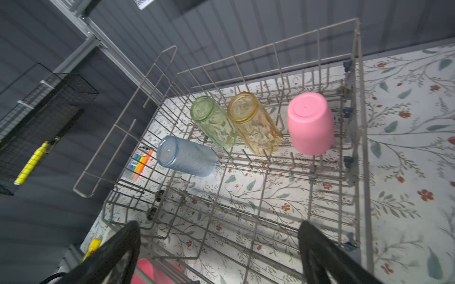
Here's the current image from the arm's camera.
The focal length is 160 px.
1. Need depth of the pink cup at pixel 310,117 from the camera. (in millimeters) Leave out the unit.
251
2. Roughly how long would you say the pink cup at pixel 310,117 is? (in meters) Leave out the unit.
0.116
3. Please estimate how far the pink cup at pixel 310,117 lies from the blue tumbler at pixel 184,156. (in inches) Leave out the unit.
9.8
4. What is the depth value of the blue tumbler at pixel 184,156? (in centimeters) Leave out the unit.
34.7
